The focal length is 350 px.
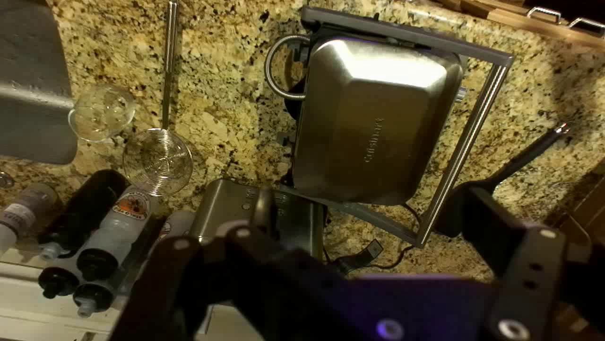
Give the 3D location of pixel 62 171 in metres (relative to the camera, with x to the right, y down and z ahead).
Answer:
(-0.542, 0.001, 0.777)

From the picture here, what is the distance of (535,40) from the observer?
0.593m

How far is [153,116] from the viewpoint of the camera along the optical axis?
0.696m

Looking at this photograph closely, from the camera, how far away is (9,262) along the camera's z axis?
2.634 ft

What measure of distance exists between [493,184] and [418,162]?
0.956 ft

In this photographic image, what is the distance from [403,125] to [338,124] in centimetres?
9.8

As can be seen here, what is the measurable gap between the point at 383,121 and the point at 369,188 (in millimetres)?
126

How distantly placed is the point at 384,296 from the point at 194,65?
636 mm

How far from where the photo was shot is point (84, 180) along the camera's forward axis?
31.14 inches

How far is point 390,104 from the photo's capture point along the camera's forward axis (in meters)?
0.503

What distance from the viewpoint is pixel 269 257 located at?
0.097m

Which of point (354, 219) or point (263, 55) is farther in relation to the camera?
point (354, 219)

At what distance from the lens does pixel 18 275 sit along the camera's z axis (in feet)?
2.588

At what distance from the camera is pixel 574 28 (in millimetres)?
660

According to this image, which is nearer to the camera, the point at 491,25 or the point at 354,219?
the point at 491,25

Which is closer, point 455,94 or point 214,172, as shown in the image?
point 455,94

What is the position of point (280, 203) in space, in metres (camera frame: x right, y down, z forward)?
(-0.051, 0.068, 0.732)

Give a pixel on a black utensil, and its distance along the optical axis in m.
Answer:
[515,163], 0.717 m
